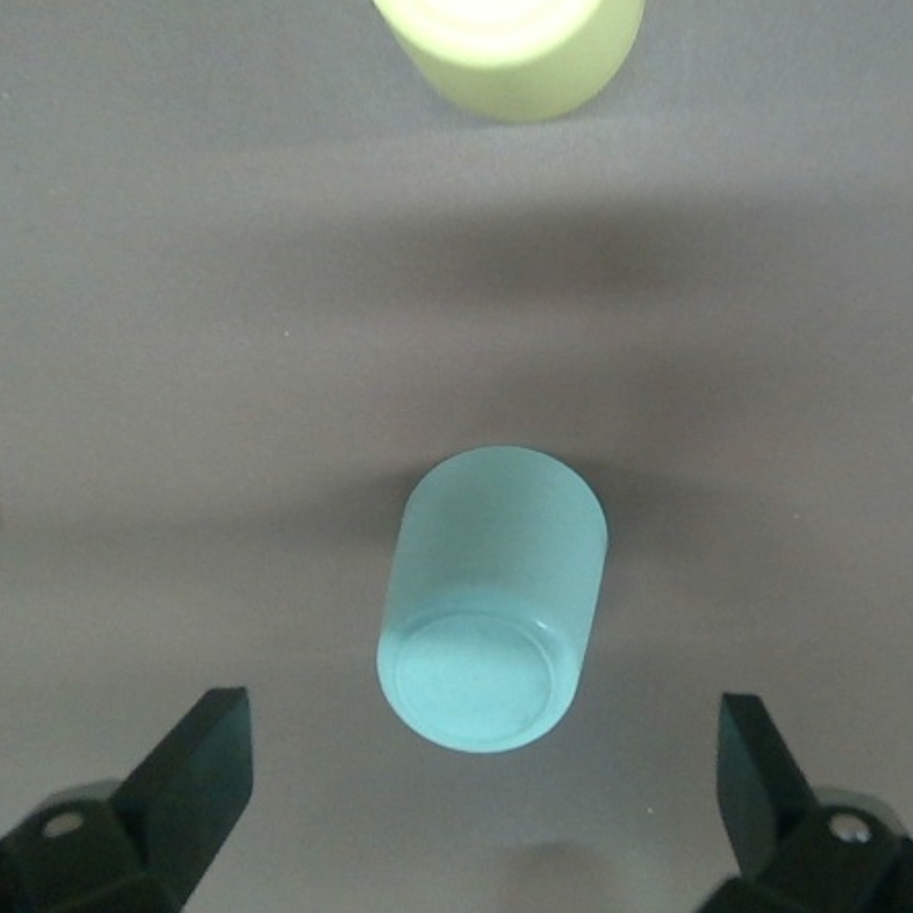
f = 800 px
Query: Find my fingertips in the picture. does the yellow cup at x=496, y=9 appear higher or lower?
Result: higher
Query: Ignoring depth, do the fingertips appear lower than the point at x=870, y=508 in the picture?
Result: yes
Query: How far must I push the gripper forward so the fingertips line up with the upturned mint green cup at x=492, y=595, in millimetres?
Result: 51 millimetres
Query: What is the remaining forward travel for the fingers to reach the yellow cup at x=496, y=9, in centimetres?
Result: 1.8 centimetres
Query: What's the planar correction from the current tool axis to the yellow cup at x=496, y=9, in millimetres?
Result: right by 1 millimetre and up by 145 millimetres
